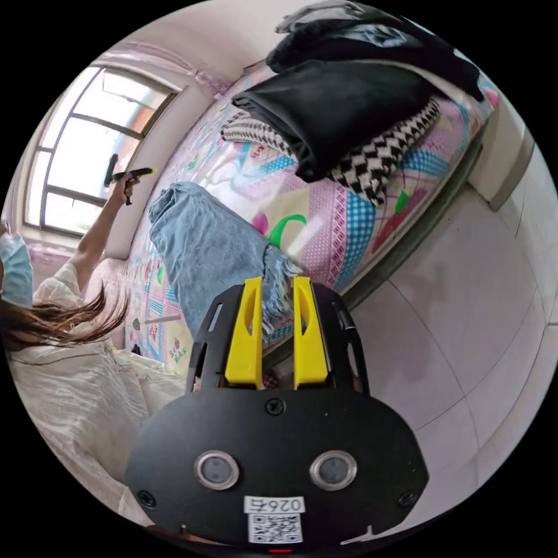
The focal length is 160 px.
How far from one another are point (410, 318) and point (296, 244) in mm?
795

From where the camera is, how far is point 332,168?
0.153 m

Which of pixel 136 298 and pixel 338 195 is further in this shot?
pixel 136 298

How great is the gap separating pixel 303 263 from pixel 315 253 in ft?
0.066

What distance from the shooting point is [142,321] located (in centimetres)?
68.2

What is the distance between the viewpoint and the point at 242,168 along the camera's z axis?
1.051 ft

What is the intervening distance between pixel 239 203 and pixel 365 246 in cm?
24.6

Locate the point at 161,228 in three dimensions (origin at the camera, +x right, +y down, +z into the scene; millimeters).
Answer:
(-459, -217, 525)

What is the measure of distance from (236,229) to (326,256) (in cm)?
17.1

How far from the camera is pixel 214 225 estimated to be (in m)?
0.328

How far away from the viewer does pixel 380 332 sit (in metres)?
0.738

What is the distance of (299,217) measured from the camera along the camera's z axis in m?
0.228

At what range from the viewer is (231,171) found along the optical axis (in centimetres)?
34.6

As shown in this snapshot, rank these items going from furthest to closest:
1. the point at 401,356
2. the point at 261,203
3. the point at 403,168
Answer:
the point at 401,356 > the point at 261,203 > the point at 403,168

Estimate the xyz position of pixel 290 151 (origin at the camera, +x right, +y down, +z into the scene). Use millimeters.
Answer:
(15, -193, 196)

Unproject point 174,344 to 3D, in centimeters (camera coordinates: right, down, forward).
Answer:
(-30.9, 17.7, 40.7)

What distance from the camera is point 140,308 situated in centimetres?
72.1

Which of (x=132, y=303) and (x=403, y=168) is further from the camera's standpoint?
(x=132, y=303)

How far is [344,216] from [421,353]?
0.857 m

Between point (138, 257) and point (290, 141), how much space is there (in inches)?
53.84

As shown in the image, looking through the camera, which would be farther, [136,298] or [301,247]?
[136,298]

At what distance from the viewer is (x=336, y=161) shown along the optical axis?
14.6cm

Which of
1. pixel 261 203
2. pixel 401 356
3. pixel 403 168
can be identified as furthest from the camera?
pixel 401 356
